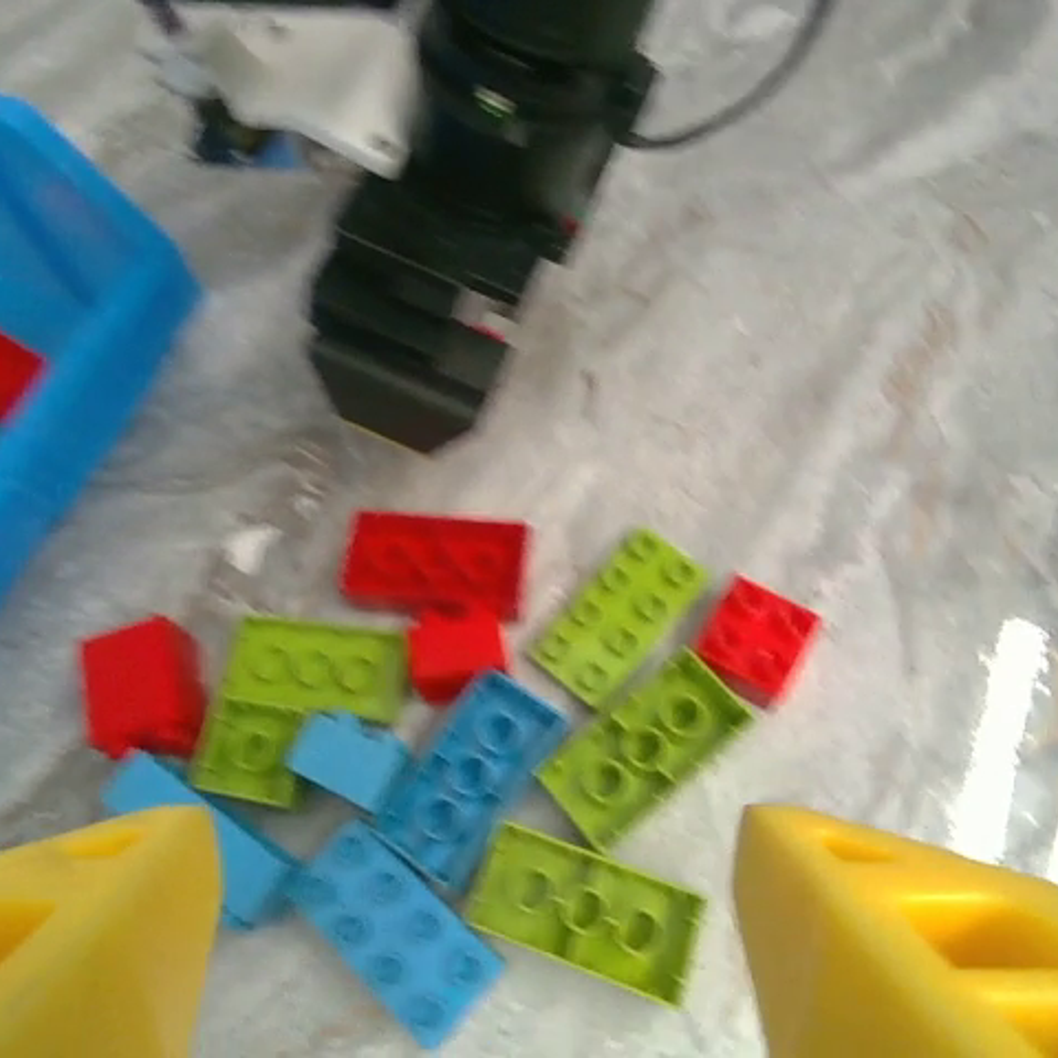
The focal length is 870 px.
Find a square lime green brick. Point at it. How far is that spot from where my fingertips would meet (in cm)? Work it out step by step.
Where the fingertips would meet: pixel (474, 855), depth ≈ 9.3 cm
Square lime green brick: pixel (620, 924), depth ≈ 24.6 cm
Forward = object depth − fingertip depth = 24.6 − 9.3 = 15.3 cm
Right of the fingertips ≈ 4.4 cm
Down from the fingertips ≈ 7.8 cm
Distance = √(forward² + right² + down²) = √(15.3² + 4.4² + 7.8²) = 17.7 cm
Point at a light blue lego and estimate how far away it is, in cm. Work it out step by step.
Pixel: (400, 937)
Opposite edges: (315, 858), (468, 1008)
Apparent size = √((468 − 315)² + (1008 − 858)²) = 214 px
True size ≈ 6.2 cm
Distance from the camera = focal length × true size / apparent size = 870 × 6.2 / 214 = 25.2 cm
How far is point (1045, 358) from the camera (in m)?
0.333
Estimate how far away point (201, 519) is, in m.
0.347
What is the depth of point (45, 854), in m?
0.077
